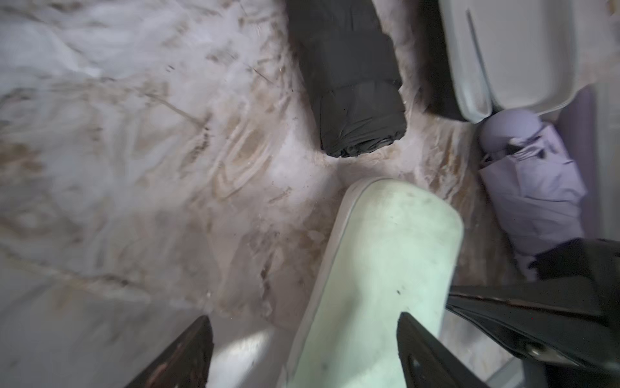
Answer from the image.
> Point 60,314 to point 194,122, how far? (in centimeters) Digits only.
11.0
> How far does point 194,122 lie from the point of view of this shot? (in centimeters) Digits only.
13.1
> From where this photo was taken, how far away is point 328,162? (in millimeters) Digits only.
160
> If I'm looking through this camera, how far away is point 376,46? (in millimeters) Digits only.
139
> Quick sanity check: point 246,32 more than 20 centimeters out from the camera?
No.
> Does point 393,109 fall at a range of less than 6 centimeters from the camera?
No.
